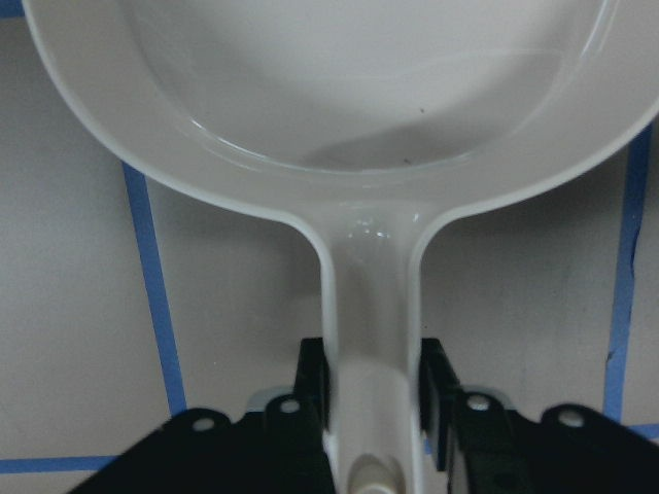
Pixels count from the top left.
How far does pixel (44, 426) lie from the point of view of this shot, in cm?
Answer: The camera is 26.9 centimetres from pixel (44, 426).
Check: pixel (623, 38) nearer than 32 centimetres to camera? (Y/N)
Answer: Y
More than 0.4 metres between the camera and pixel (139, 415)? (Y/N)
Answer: N
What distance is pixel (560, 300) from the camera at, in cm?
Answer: I'd say 24.7 centimetres.
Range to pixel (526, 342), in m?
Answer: Roughly 0.254 metres.
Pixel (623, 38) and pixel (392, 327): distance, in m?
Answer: Roughly 0.143 metres.
